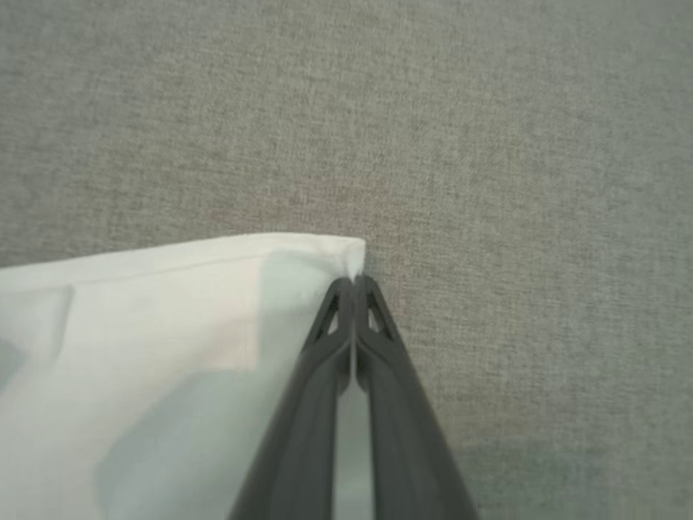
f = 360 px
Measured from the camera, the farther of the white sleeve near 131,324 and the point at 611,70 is the point at 611,70.
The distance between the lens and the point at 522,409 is 11.1 cm.
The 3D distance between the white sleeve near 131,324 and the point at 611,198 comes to 16.0 cm.
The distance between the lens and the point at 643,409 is 11.9 cm.
